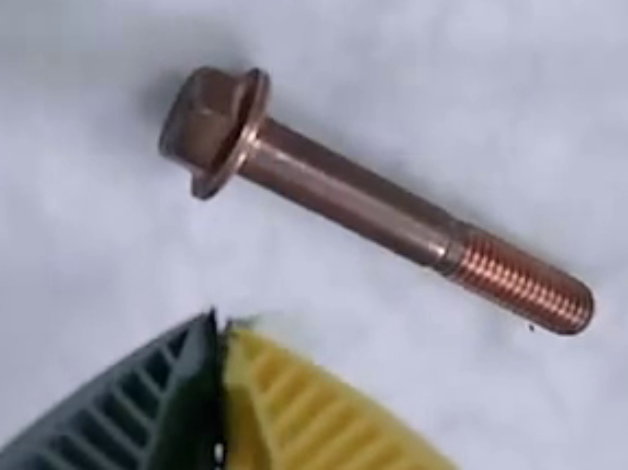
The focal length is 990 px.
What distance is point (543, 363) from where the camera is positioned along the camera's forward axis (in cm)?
17.7

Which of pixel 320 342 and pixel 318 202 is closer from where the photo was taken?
pixel 318 202

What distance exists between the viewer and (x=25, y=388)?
0.177m

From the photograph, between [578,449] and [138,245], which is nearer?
[138,245]

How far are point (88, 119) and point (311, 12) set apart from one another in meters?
0.038

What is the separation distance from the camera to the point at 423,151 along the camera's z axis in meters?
0.155

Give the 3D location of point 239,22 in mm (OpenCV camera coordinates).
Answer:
(-11, -31, 143)

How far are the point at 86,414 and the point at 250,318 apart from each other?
0.065m

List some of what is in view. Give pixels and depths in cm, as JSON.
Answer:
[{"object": "copper flanged bolt", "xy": [364, 200], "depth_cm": 14.9}]

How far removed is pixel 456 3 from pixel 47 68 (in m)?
0.061

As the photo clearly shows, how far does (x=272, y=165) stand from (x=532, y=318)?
0.052 metres

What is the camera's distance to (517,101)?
0.151 m

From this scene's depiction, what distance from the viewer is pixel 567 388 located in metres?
0.179

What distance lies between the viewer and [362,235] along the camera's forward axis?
0.153m

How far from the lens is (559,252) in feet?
0.541

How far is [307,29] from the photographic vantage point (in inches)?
5.68

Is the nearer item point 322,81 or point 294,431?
point 294,431

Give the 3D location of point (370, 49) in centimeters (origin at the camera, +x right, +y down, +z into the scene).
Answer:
(0.8, -2.8, 14.6)
